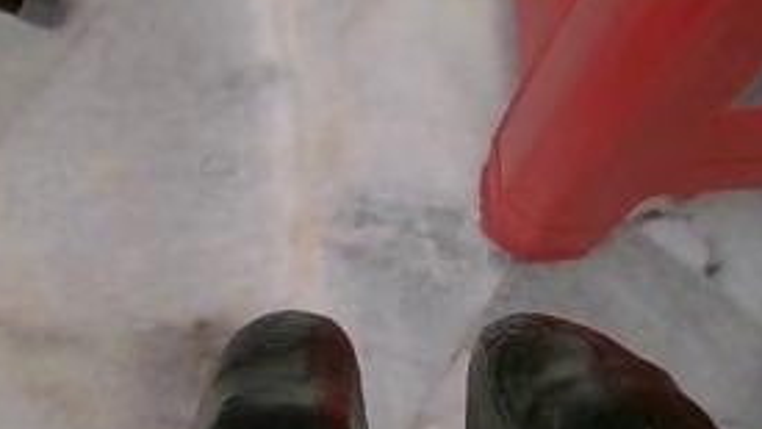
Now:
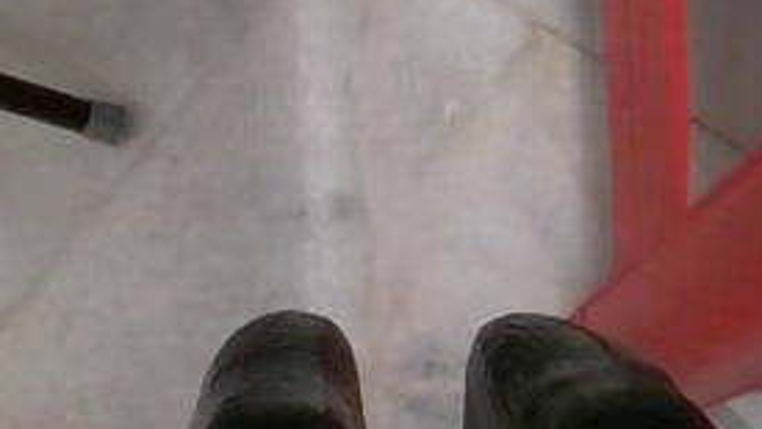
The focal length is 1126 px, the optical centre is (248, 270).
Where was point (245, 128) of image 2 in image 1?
[175, 6]
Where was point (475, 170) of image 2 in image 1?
[396, 32]
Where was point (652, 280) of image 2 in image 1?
[549, 80]
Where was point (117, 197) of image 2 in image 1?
[56, 78]
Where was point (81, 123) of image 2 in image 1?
[17, 4]
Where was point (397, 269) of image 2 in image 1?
[326, 128]
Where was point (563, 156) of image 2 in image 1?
[480, 14]
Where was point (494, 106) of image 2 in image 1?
out of view
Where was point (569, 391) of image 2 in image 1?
on the gripper
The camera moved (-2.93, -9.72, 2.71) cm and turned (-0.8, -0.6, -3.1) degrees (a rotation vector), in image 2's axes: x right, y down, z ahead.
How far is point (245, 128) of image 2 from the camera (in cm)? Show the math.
Same point in image 1: (175, 6)
Lens distortion: small
Without the rotation = (175, 6) rotated by (0.8, 0.6, 3.1) degrees = (201, -14)
Shift in y = -14 - 128 = -142 px
Pixels from centre = -14 - 270 = -284 px
Depth = (focal length * move down - pixels from centre * move ahead) / shift = (1126 * (-9.72) - (-284) * 2.71) / (-142) = (-10944.72 - (-769.64)) / (-142) = -10175.08 / (-142) = 71.7 cm
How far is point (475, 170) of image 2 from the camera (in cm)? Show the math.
Same point in image 1: (396, 32)
Lens distortion: small
Without the rotation = (396, 32) rotated by (0.8, 0.6, 3.1) degrees = (422, 24)
Shift in y = 24 - 170 = -146 px
Pixels from centre = 24 - 270 = -246 px
Depth = (focal length * move down - pixels from centre * move ahead) / shift = (1126 * (-9.72) - (-246) * 2.71) / (-146) = (-10944.72 - (-666.66)) / (-146) = -10278.06 / (-146) = 70.4 cm
